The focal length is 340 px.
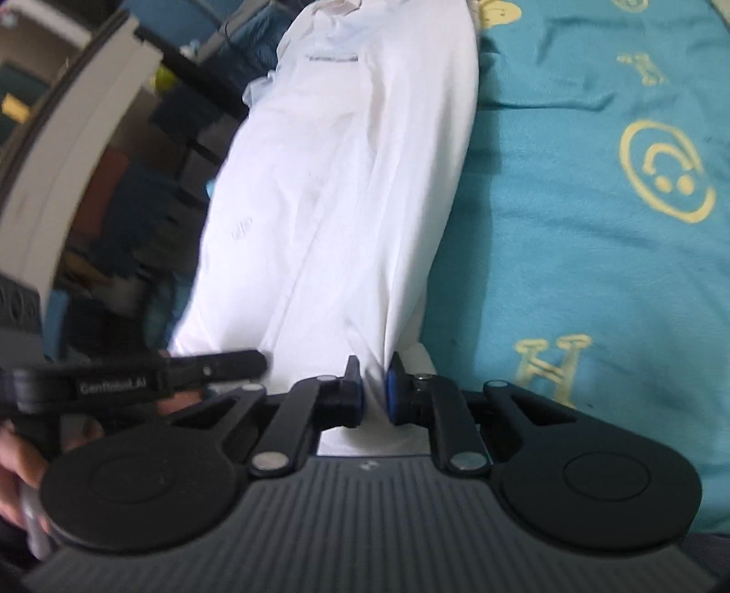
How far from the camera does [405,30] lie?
30.8 centimetres

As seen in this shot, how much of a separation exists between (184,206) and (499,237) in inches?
65.93

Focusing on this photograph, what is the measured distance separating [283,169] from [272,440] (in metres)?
0.337

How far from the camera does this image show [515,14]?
0.259m

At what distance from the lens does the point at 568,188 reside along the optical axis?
0.602 ft

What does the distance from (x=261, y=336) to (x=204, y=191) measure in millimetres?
1405

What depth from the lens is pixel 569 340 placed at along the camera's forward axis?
0.526 feet

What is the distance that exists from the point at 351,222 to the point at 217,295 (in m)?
0.188

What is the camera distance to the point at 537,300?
0.176 m

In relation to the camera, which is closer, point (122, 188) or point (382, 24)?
point (382, 24)

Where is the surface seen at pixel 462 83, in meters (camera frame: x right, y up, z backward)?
(0.068, 0.148, -0.216)

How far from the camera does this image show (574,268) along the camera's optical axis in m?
0.170

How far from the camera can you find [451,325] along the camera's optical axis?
201mm

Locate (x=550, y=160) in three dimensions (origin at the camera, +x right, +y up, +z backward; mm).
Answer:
(120, 81, -194)

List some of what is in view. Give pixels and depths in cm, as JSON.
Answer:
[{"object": "folded strip", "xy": [347, 205], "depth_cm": 26.7}]

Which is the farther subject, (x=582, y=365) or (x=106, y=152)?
(x=106, y=152)

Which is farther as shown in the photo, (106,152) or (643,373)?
(106,152)

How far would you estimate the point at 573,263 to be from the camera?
0.171 metres
